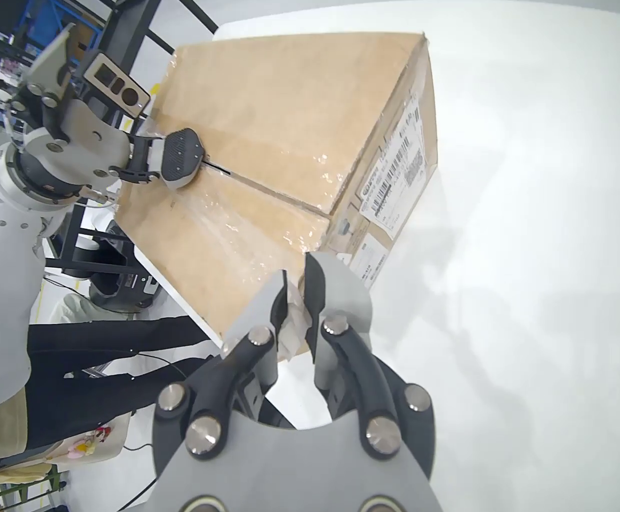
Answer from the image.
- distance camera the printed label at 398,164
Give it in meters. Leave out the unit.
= 0.188
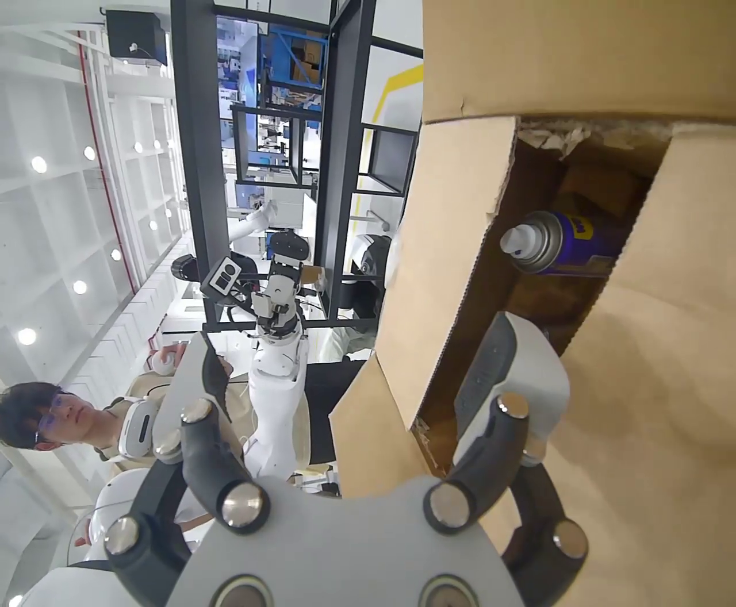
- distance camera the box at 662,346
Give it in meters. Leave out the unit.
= 0.078
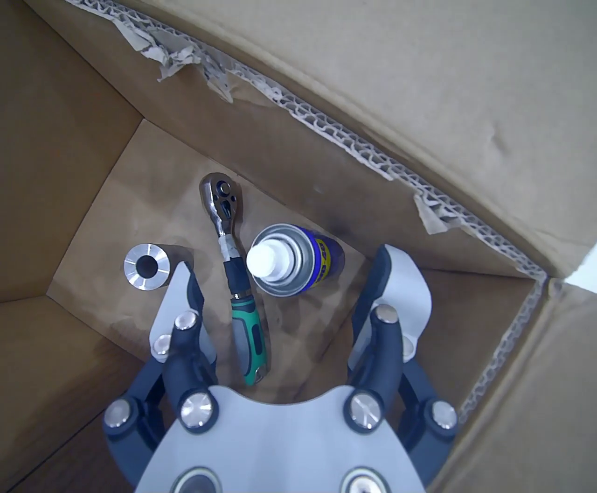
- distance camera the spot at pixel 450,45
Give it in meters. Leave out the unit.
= 0.073
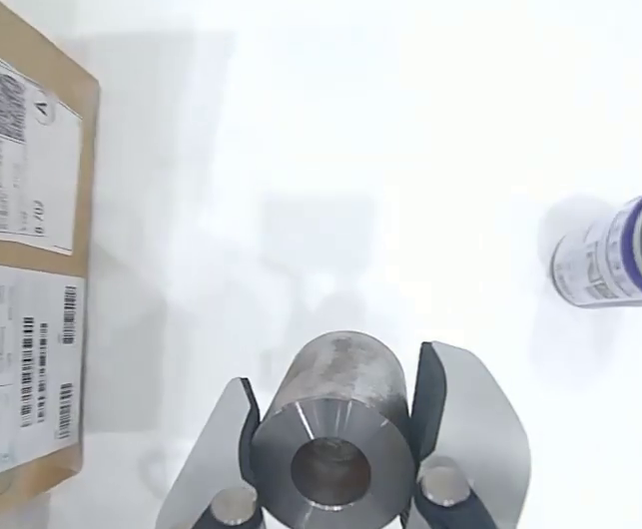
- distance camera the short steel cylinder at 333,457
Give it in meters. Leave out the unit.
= 0.101
